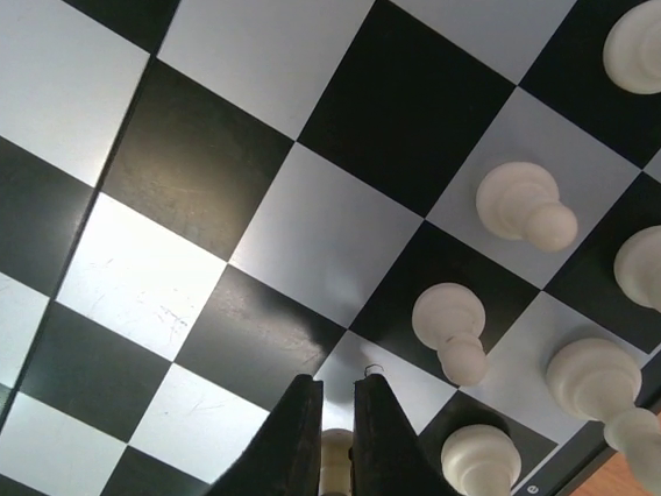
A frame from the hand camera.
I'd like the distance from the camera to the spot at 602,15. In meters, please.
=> 0.081 meters
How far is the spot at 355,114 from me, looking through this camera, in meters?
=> 0.090 meters
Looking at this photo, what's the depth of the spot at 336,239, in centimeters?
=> 9.9 centimeters
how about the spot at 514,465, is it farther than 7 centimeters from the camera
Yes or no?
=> yes
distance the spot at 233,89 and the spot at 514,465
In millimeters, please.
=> 107 millimeters
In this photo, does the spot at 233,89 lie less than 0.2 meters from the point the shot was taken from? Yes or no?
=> yes
